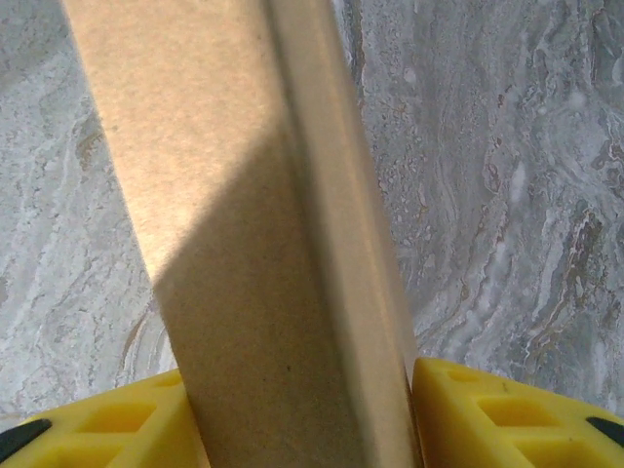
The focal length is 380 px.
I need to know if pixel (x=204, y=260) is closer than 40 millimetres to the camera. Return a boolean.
False
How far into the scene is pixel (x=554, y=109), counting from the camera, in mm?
309 millimetres.
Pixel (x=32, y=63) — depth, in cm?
17.6 centimetres.
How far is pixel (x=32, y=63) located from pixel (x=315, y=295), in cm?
19.5 centimetres.
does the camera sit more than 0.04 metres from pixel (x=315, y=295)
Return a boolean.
True
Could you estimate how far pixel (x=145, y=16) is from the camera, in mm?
60 millimetres.
